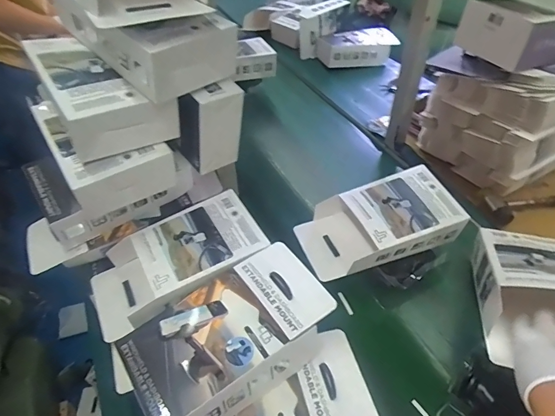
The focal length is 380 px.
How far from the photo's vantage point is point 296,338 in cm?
46.4

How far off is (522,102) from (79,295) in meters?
1.469

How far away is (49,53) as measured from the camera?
501mm

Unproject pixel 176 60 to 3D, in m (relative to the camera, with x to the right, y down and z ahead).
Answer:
(-0.118, -0.171, 0.440)

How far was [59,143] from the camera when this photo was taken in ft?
1.648

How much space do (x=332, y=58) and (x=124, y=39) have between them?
0.970 meters

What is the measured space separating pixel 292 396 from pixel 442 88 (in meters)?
0.705

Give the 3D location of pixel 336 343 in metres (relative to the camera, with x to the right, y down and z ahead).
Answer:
(0.081, 0.189, 0.525)

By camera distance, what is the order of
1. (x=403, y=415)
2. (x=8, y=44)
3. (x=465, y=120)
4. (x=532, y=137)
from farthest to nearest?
(x=8, y=44)
(x=465, y=120)
(x=532, y=137)
(x=403, y=415)

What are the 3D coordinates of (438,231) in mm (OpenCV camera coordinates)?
(264, 39, 619)

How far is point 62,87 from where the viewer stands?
457 mm

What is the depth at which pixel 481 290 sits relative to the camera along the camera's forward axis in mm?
601

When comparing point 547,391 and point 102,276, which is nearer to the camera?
point 547,391

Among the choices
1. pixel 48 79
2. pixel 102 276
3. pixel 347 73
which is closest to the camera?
pixel 48 79

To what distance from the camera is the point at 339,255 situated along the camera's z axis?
0.651 m

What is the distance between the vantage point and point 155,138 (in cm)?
51.4

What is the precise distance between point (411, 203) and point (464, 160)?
0.302 m

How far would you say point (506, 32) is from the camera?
27.14 inches

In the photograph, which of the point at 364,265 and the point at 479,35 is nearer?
the point at 364,265

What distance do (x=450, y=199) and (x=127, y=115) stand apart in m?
0.514

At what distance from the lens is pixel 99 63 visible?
491mm

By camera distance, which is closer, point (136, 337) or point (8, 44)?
point (136, 337)

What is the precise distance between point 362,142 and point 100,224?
83.1cm
